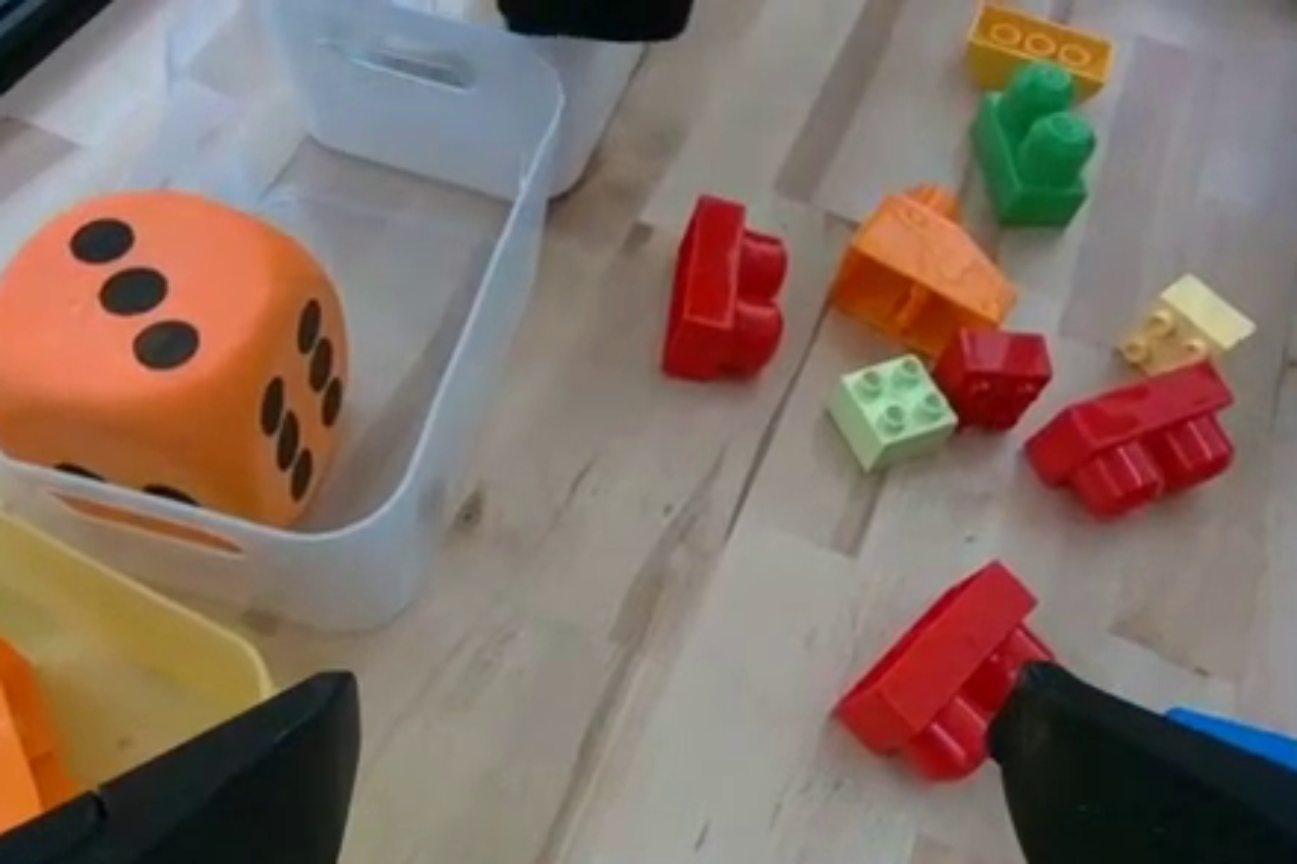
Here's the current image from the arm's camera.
(1) Quick check: width of the light green block located at (891, 414), in centimetres? Digits only.
Solution: 3.6
(2) depth from camera for the orange block located at (918, 284)
[centimetres] Digits only.
Solution: 35.3
